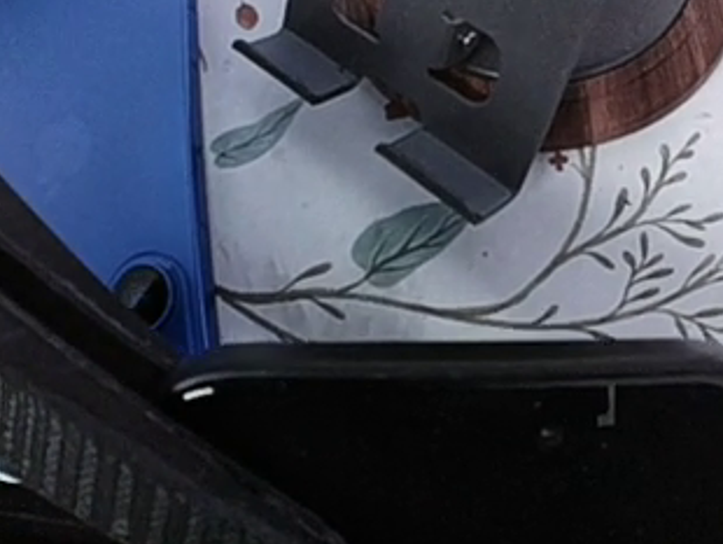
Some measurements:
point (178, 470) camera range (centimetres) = 6.9
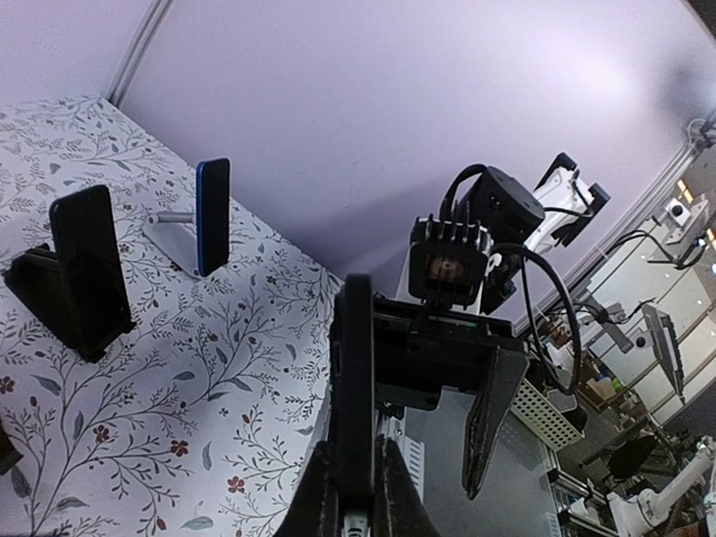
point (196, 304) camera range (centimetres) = 44.7
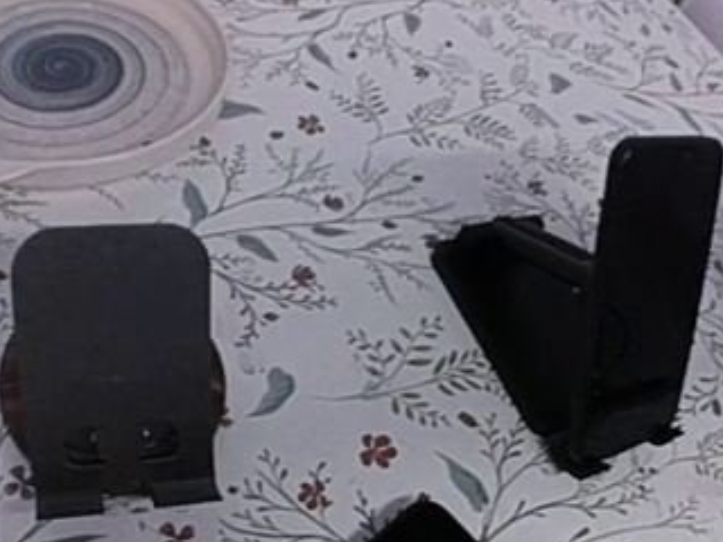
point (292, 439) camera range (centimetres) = 31.0
